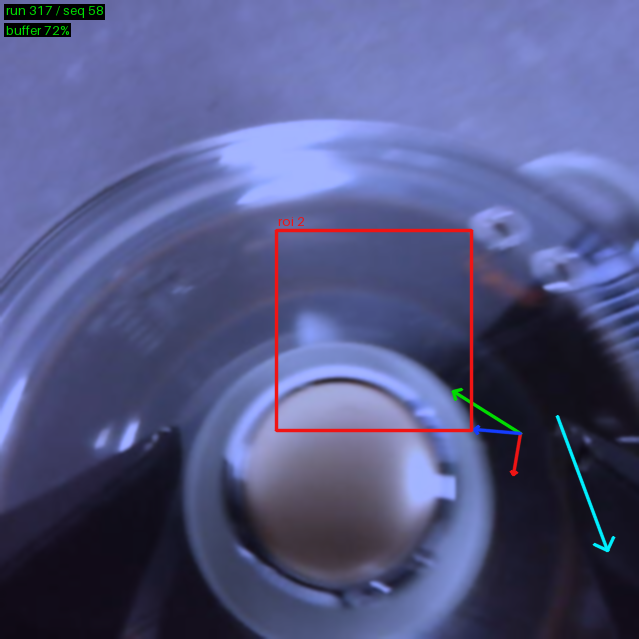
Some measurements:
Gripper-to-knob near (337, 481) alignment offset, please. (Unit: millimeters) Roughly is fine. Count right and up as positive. (-6, -3)
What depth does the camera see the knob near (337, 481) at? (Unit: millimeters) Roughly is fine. 125
